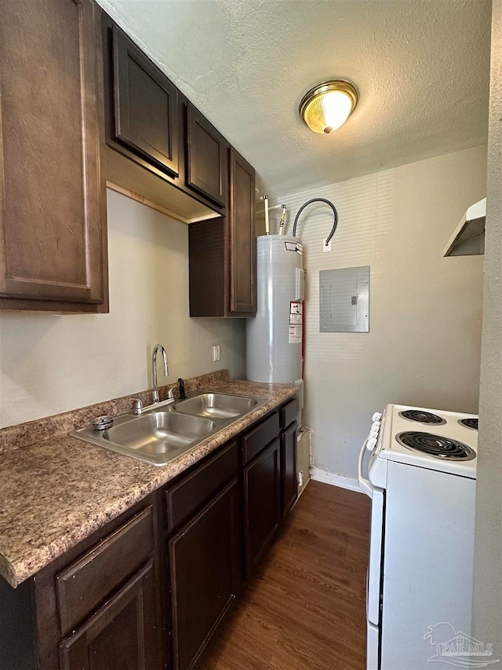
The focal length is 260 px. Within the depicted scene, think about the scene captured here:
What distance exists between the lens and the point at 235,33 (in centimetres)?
101

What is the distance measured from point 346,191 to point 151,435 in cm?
226

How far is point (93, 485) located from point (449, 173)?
101 inches

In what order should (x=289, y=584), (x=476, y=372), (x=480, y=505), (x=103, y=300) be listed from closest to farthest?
(x=480, y=505)
(x=103, y=300)
(x=289, y=584)
(x=476, y=372)

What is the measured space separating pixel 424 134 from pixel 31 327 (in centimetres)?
234

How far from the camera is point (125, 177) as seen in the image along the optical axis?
120 cm

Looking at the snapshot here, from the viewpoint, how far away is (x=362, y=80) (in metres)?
1.21

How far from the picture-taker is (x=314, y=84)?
4.00 feet

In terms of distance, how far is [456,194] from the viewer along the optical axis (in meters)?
1.74

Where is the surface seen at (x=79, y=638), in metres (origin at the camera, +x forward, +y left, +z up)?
(0.59, 0.39, -0.69)

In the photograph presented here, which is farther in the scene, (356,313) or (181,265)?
(356,313)

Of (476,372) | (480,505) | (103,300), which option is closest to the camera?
(480,505)

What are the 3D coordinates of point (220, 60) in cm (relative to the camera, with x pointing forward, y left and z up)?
(111, 13, 118)

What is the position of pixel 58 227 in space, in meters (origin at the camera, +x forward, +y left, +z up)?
(0.79, 0.59, 0.33)

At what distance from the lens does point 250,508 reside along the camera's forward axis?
131 cm

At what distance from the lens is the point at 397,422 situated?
1220 mm

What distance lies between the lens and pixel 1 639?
65 cm

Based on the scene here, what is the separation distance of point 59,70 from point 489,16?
1530mm

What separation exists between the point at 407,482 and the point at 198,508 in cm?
76

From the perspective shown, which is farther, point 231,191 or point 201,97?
point 231,191

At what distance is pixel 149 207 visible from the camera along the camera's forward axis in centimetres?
149

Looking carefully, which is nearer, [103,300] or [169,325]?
[103,300]

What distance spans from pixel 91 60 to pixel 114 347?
3.59 ft
